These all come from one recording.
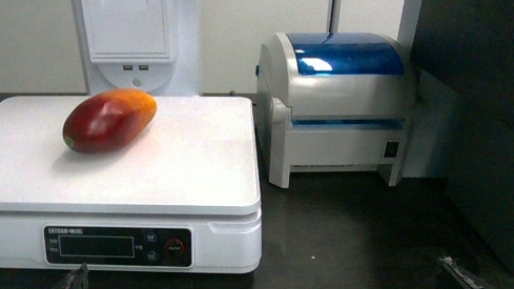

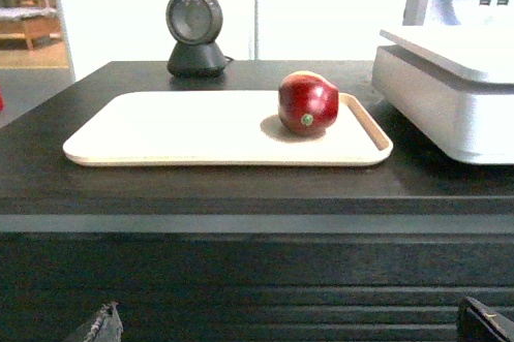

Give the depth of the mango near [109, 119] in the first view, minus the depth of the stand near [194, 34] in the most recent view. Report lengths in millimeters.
-256
